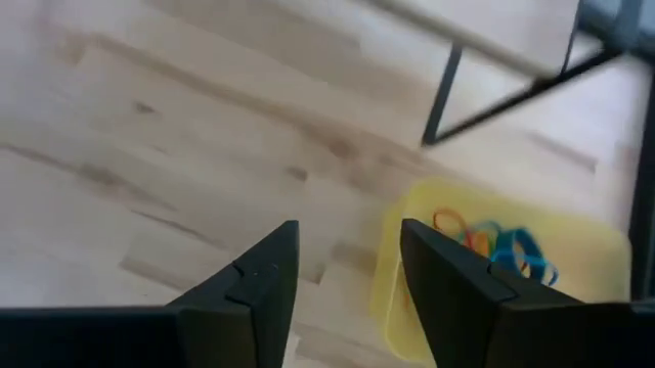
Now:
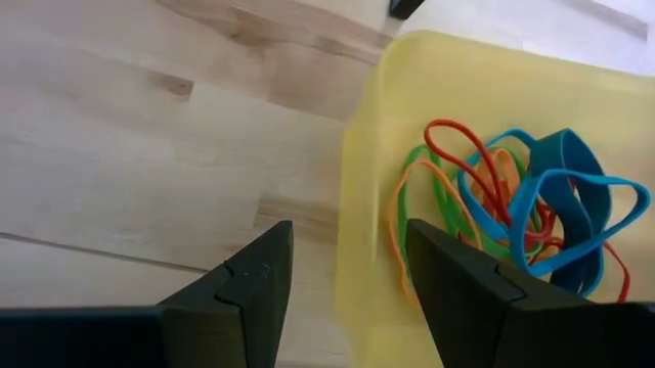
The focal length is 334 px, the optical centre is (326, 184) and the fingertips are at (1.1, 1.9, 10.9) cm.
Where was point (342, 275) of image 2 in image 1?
[374, 295]
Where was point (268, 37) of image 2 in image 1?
[352, 152]
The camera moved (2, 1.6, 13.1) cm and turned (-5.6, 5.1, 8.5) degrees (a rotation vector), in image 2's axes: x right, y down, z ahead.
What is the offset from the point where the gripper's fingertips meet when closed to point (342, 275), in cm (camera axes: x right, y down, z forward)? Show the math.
In image 1: (374, 295)
Lens distortion: small
Without the rotation = (374, 295) rotated by (5.6, -5.1, -8.5) degrees = (356, 253)
Parallax in y = 253 - 275 = -22 px
Pixels from centre = 253 - 184 = 69 px
Depth = (focal length * move down - pixels from centre * move ahead) / parallax = (334 * 1.6 - 69 * 13.1) / (-22) = (534.4 - 903.9) / (-22) = -369.5 / (-22) = 16.8 cm
Right of the camera = (x - centre x) * depth / focal length = (342 - 326) * 16.8 / 334 = 0.8 cm
Down from the camera = (y - centre y) * depth / focal length = (275 - 184) * 16.8 / 334 = 4.6 cm
Offset = (right, down, depth) - fingertips = (0.8, 4.6, 16.8) - (1.1, 1.9, 10.9) = (-0.3, 2.7, 5.9) cm
Between the fingers? no
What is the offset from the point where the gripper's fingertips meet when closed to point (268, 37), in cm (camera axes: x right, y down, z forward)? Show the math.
In image 1: (352, 152)
Lens distortion: small
Without the rotation = (352, 152) rotated by (5.6, -5.1, -8.5) degrees = (315, 118)
Parallax in y = 118 - 37 = 81 px
Pixels from centre = 118 - 184 = -66 px
Depth = (focal length * move down - pixels from centre * move ahead) / parallax = (334 * 1.6 - (-66) * 13.1) / 81 = (534.4 - (-864.6)) / 81 = 1399 / 81 = 17.3 cm
Right of the camera = (x - centre x) * depth / focal length = (268 - 326) * 17.3 / 334 = -3.0 cm
Down from the camera = (y - centre y) * depth / focal length = (37 - 184) * 17.3 / 334 = -7.6 cm
Offset = (right, down, depth) - fingertips = (-3.0, -7.6, 17.3) - (1.1, 1.9, 10.9) = (-4.1, -9.5, 6.4) cm
Between the fingers? no
